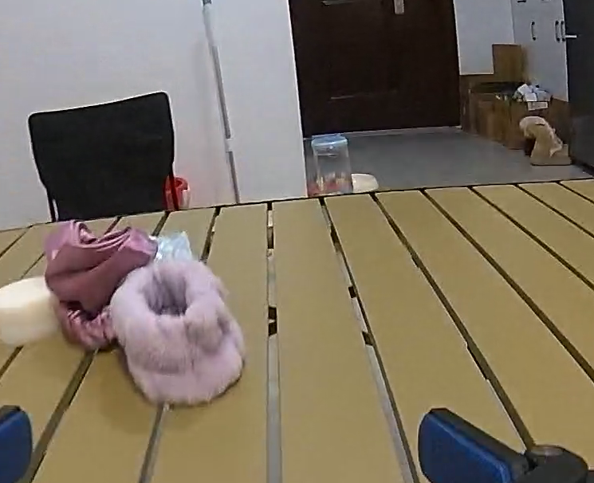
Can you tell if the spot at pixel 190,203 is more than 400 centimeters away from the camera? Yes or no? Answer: No
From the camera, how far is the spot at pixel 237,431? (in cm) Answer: About 28.0 centimeters
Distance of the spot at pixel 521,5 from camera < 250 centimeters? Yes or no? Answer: No
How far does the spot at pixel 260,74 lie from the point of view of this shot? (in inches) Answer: About 69.8 inches
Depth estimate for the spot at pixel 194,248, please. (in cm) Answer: About 55.4 centimeters
